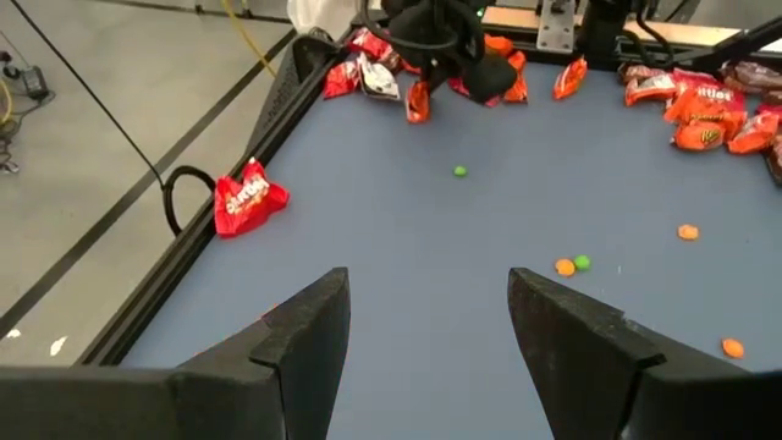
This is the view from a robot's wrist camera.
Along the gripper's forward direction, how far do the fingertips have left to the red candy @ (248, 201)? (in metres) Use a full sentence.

The forward distance from the fingertips along the gripper's pointing direction to the red candy @ (248, 201) is 0.282 m.

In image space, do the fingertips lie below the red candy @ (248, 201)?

Yes.

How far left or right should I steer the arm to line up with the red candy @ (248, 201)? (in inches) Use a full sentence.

Centering the tool tip on the red candy @ (248, 201) calls for a sideways translation of 6.2 in left.

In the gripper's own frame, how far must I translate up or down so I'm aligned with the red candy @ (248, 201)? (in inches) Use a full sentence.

The gripper's vertical error to the red candy @ (248, 201), expressed in its own frame, is 2.3 in down.

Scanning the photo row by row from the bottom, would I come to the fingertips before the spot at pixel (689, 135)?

Yes.

